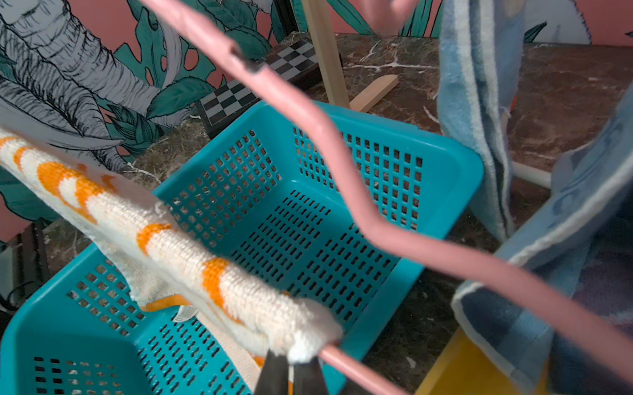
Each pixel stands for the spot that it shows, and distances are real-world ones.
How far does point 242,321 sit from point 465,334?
5.80 inches

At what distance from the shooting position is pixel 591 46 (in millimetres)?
413

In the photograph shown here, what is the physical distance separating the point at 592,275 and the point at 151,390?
0.354m

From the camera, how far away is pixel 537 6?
1.494ft

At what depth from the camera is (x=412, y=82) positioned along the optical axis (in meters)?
0.473

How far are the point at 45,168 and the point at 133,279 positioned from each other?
16.9 cm

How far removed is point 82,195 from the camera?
0.130 m

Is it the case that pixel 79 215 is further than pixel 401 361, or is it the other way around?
pixel 401 361

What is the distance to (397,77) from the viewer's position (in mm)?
477

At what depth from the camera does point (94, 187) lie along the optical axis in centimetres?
13.2

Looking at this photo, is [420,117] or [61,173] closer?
[61,173]

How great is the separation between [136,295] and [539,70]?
542mm

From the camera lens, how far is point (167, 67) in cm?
62.1

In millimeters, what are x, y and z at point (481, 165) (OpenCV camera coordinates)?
(108, -20, 211)

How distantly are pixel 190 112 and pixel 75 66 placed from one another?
0.785ft

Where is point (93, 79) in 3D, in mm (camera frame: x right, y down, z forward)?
(-434, -213, 532)

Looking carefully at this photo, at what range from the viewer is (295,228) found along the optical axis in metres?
0.356

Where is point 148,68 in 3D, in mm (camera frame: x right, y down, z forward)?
(-358, -257, 592)

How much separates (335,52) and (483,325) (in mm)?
322

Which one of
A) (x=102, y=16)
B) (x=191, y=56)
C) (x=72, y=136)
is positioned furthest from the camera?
(x=191, y=56)

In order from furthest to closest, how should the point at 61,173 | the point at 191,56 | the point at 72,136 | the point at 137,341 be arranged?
the point at 191,56
the point at 72,136
the point at 137,341
the point at 61,173

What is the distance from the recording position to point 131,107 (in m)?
0.598

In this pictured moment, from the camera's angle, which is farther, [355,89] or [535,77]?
[355,89]
